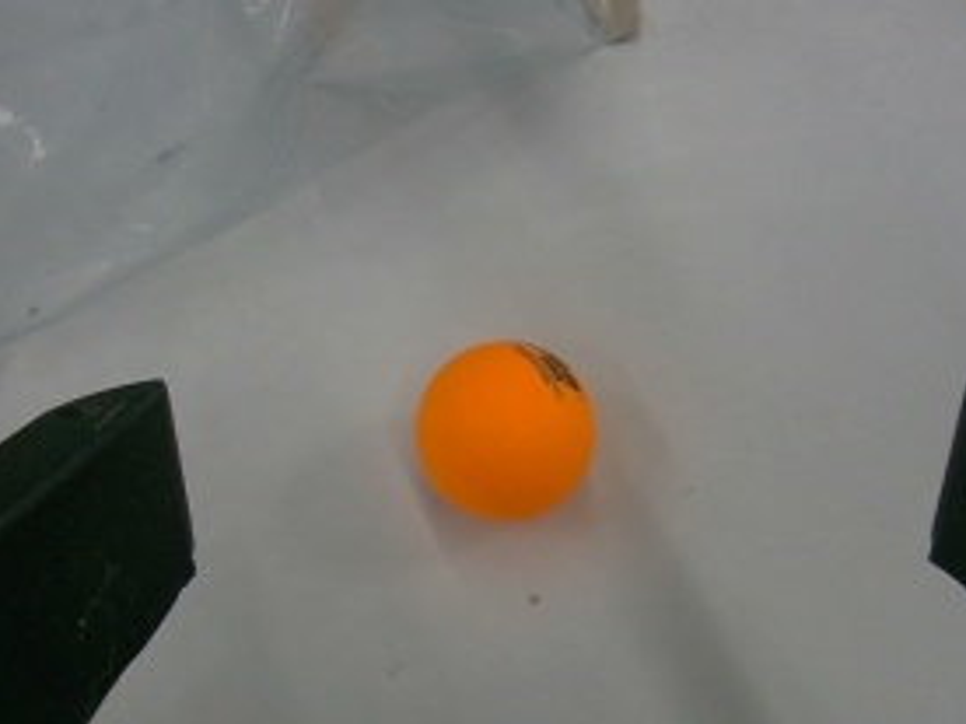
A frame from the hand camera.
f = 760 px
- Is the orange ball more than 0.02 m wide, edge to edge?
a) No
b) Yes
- b
